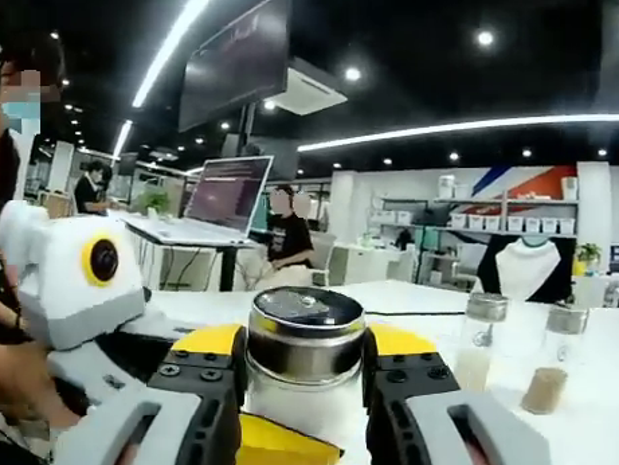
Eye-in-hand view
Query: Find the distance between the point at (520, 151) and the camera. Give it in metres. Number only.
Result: 4.09
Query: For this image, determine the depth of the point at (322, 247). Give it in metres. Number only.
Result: 2.67
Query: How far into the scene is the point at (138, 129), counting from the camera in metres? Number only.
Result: 5.18
